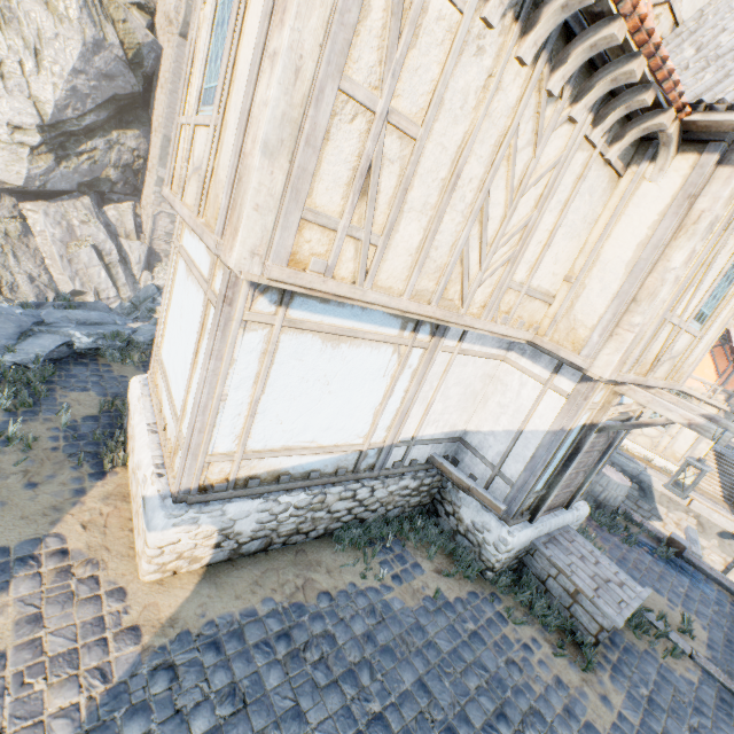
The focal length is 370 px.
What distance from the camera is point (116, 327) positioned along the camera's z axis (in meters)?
9.20

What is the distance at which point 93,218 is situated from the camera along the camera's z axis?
2700 cm

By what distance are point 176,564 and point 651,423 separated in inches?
268

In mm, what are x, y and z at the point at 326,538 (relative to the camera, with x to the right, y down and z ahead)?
(-662, 2787, 5965)

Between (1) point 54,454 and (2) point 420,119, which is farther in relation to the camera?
(1) point 54,454

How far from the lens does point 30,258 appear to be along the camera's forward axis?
24438mm

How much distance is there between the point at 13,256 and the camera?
23.7 metres

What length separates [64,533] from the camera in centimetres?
456

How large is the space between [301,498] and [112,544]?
94.0 inches

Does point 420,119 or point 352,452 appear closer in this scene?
point 420,119

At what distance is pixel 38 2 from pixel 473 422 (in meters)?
34.5

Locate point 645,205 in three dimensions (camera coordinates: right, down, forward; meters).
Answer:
(3.51, -2.03, 4.63)

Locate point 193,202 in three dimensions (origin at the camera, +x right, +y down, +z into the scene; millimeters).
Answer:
(-1905, -1804, 4023)

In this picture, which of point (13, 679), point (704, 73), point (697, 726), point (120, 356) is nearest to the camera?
point (13, 679)

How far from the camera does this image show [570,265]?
17.3ft

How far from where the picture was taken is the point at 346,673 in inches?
169

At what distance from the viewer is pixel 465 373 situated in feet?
20.4

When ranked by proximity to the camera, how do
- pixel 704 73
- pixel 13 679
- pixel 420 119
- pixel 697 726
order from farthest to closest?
pixel 697 726, pixel 704 73, pixel 13 679, pixel 420 119

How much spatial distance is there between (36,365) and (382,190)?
303 inches

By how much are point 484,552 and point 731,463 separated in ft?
55.4

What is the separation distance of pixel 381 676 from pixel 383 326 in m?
4.25

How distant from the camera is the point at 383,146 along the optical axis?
9.67ft

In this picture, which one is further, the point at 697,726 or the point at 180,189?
the point at 697,726
